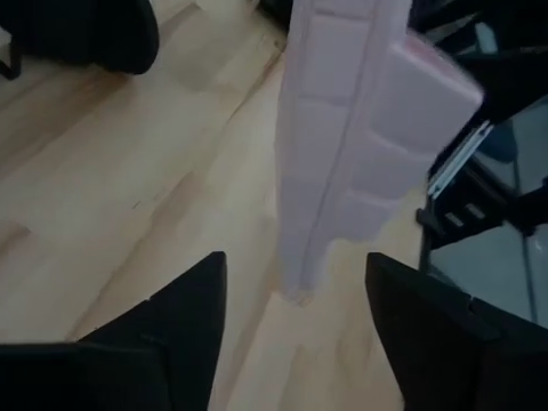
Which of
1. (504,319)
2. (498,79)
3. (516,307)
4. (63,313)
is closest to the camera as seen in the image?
(504,319)

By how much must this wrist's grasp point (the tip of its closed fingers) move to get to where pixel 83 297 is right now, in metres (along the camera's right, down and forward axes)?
(-0.156, 0.052, 0.173)

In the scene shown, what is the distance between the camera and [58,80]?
0.35m

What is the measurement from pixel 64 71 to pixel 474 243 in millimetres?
2623

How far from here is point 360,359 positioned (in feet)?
1.33

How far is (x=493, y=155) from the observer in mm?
2063

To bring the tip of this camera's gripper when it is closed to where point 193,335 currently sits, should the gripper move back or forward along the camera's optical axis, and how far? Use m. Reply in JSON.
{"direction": "back", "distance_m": 0.040}

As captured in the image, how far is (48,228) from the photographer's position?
0.952 ft

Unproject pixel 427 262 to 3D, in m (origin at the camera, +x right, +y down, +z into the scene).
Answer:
(0.230, 0.085, 0.558)

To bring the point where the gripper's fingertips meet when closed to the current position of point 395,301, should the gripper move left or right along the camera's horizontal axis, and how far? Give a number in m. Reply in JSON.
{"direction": "right", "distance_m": 0.021}

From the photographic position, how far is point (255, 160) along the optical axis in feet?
1.49

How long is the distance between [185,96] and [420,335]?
418 millimetres

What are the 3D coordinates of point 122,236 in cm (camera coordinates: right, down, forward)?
(-13.3, 2.8, 32.0)

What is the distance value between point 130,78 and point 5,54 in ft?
0.41

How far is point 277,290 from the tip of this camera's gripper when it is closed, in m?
0.28

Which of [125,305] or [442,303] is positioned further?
[125,305]

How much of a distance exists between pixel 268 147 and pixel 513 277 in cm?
268.9

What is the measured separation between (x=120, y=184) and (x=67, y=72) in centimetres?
13.3

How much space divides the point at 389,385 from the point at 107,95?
17.26 inches

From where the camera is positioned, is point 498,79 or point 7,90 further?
point 498,79

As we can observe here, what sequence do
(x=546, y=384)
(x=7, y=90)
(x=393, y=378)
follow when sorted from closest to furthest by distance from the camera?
(x=546, y=384), (x=7, y=90), (x=393, y=378)

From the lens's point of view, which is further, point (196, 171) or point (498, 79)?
point (498, 79)

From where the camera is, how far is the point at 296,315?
1.262 feet

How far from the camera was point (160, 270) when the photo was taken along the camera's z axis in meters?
0.33

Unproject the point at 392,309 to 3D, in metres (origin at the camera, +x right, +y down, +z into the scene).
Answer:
(0.028, 0.025, 0.090)

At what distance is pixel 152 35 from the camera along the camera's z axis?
14.16 inches

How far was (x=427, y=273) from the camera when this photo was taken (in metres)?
0.54
